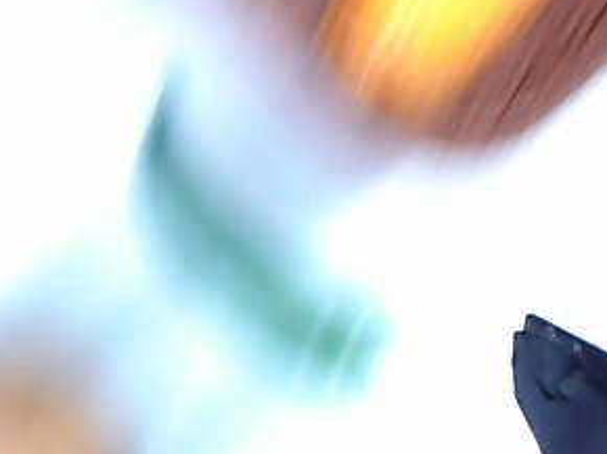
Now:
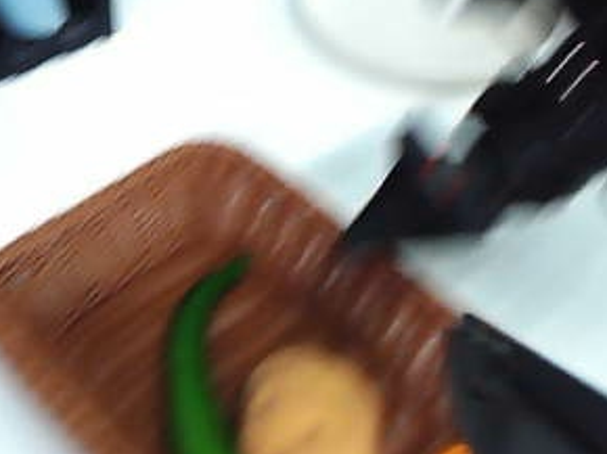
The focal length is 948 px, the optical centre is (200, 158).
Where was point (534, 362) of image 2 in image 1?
on the gripper
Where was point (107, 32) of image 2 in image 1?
out of view
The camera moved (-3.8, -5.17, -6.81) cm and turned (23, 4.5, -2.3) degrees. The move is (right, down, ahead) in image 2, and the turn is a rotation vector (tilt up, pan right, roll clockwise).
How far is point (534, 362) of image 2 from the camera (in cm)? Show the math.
In image 1: it moves with the camera, so can't triangulate
Estimated depth ≈ 11.4 cm
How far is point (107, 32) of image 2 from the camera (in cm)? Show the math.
In image 1: out of view, so can't triangulate
Estimated depth ≈ 73.8 cm
